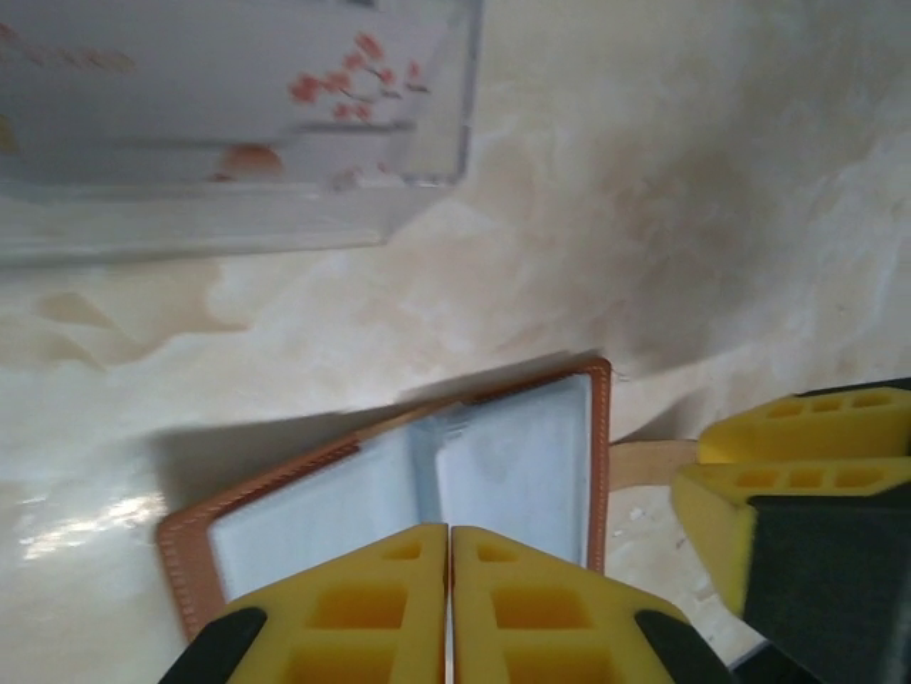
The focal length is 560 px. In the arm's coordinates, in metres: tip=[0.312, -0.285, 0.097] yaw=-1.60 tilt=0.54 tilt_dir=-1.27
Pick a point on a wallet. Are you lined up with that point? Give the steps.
Wallet: at (507, 459)
Where the gripper would land: (310, 395)
Gap right in the picture ≈ 0.061 m
Gap up in the picture ≈ -0.029 m
Picture right, in the arm's axes = (cos(yaw), sin(yaw)) = (cos(-1.60), sin(-1.60)) = (-0.029, -1.000)
Picture up, in the arm's axes = (-sin(yaw), cos(yaw)) = (1.000, -0.029)
Move = gap right * picture right + gap up * picture up = 0.061 * (-0.029, -1.000) + (-0.029) * (1.000, -0.029) = (-0.031, -0.060) m
Goal = tip + move = (0.312, -0.285) + (-0.031, -0.060) = (0.281, -0.345) m
Distance to move = sqrt((-0.031)^2 + (-0.060)^2) = 0.068 m
Lined up (within 0.02 m)? 0.068 >= 0.02, so no
